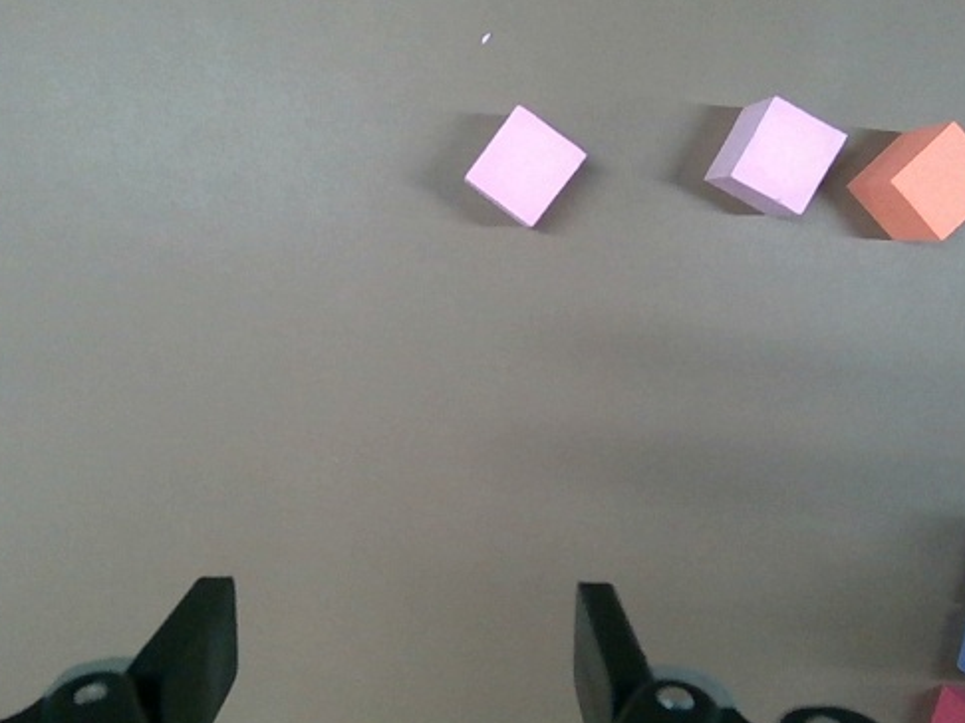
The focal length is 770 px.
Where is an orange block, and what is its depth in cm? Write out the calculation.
Location: (930, 179)
Opposite edges: (891, 144), (961, 222)
Size in the image = √((961 - 891)² + (222 - 144)²) = 105 px
Physical size ≈ 7.9 cm
Depth = focal length · physical size / size in the image = 770 · 7.9 / 105 = 57.9 cm
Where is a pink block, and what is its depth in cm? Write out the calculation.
Location: (529, 163)
Opposite edges: (498, 203), (552, 129)
Size in the image = √((552 - 498)² + (203 - 129)²) = 92 px
Physical size ≈ 6.3 cm
Depth = focal length · physical size / size in the image = 770 · 6.3 / 92 = 52.7 cm
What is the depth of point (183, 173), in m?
0.596
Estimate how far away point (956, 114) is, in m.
0.596
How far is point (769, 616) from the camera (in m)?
0.659
